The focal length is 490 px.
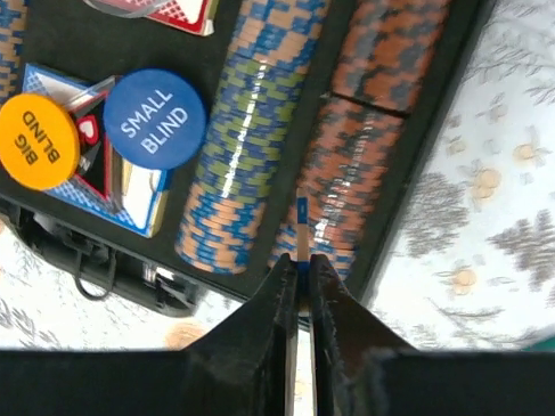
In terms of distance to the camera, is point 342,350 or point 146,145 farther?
point 146,145

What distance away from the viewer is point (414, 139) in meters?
0.222

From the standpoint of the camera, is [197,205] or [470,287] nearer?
[197,205]

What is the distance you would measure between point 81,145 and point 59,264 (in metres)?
0.121

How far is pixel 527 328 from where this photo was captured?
0.920 feet

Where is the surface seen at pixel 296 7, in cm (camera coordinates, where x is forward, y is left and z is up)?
(21.0, -0.9, 8.6)

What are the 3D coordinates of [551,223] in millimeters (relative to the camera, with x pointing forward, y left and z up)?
(263, -151, -9)

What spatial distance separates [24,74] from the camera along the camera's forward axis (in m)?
0.264

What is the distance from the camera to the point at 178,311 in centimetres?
32.2

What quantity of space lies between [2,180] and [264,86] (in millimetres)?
176

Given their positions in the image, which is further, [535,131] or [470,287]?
[470,287]

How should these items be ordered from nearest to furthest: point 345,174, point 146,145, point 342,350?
point 342,350 < point 345,174 < point 146,145

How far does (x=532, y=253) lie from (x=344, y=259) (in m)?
0.116

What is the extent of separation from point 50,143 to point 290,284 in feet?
0.616

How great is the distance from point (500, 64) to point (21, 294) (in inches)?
14.42

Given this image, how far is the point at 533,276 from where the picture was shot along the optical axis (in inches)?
10.72

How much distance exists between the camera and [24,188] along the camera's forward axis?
292 mm

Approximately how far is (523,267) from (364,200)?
117mm

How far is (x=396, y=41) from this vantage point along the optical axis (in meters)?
0.201

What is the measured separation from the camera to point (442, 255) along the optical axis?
28.4cm

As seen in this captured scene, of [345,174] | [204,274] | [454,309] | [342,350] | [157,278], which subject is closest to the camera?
[342,350]

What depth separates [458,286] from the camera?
28.6 cm

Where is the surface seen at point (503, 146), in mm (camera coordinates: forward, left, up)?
(261, -123, 34)
